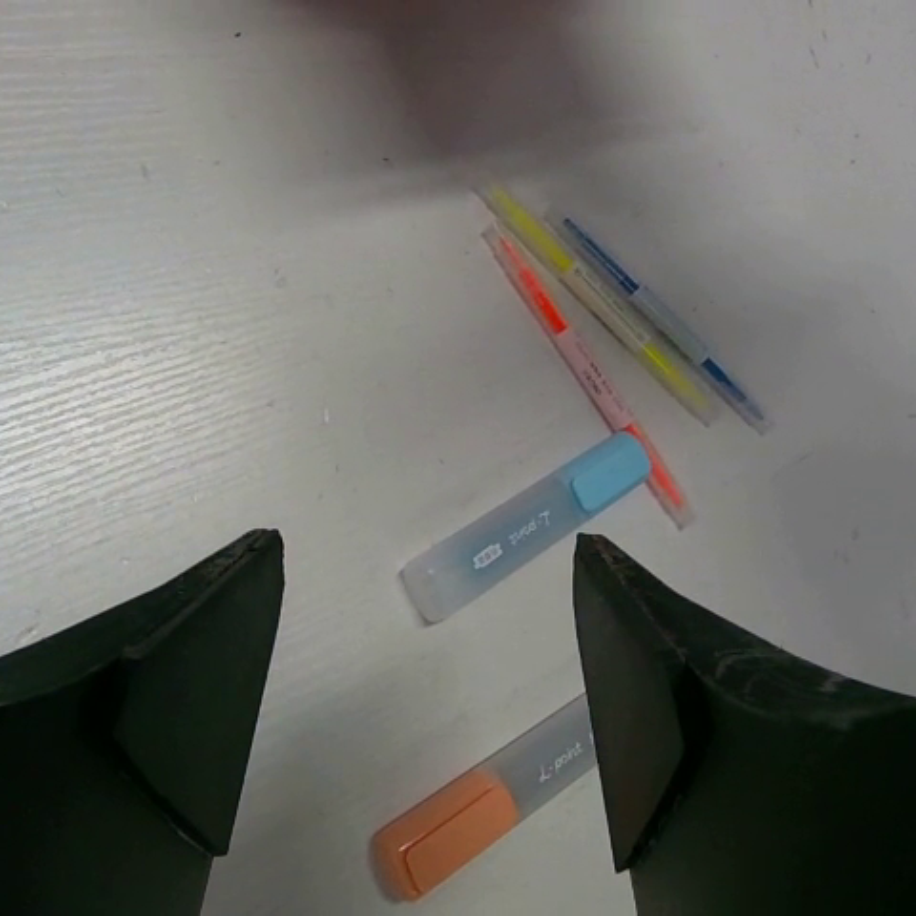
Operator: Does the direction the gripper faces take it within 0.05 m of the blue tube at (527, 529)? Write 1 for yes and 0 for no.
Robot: 0
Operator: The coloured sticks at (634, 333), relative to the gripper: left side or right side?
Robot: right
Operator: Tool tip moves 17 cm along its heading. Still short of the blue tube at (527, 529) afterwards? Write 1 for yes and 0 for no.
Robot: 0
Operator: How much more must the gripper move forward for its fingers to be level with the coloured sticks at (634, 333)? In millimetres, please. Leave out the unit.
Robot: 173
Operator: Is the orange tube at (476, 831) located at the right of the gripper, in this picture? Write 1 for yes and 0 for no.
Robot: 1
